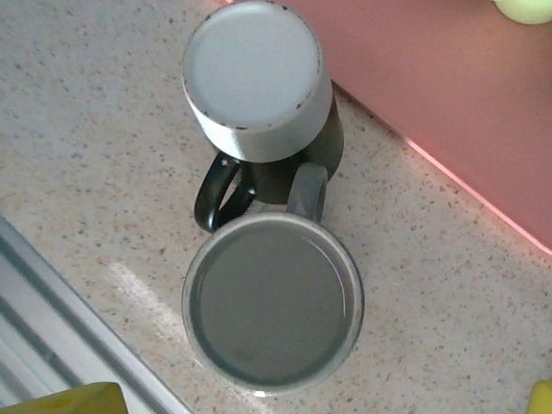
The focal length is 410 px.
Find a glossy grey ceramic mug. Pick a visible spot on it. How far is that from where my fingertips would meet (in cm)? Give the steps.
Where the fingertips would meet: at (325, 403), depth ≈ 9.3 cm
Glossy grey ceramic mug: at (272, 294), depth ≈ 16.9 cm
Ahead = object depth − fingertip depth = 16.9 − 9.3 = 7.6 cm
Right of the fingertips ≈ -2.1 cm
Down from the fingertips ≈ -1.7 cm
Straight-line distance = √(ahead² + right² + down²) = √(7.6² + (-2.1)² + (-1.7)²) = 8.1 cm
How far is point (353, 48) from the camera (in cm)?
29.2
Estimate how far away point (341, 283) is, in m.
0.166
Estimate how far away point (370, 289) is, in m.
0.276
